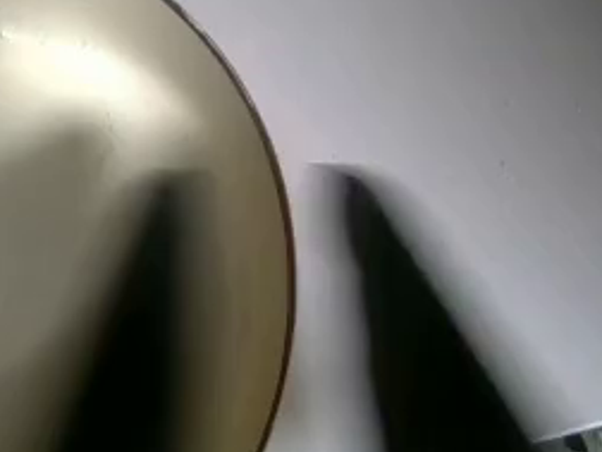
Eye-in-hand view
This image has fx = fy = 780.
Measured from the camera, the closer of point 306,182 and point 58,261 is point 58,261.
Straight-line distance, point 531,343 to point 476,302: 1.5 centimetres.
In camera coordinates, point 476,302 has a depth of 18.4 centimetres.
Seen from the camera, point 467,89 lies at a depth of 19.2 centimetres.
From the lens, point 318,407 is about 17.1 centimetres away.
